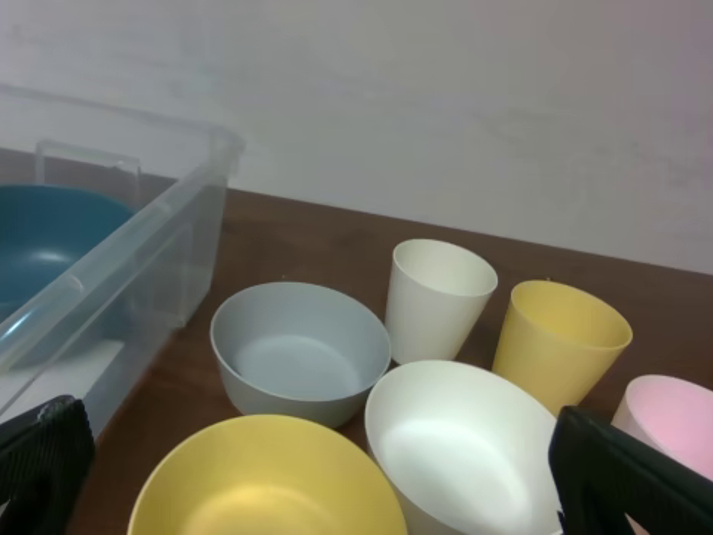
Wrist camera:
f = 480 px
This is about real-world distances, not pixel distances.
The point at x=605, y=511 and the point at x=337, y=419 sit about 22.6 cm from each other.
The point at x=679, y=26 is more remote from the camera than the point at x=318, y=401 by 24.4 cm.
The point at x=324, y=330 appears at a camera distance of 37.6 cm.
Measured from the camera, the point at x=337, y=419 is 29.8 cm away.
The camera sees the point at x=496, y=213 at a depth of 62.0 cm.
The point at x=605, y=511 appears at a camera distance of 8.5 cm.
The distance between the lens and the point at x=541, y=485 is 28.5 cm.
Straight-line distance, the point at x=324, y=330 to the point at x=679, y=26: 47.9 cm.
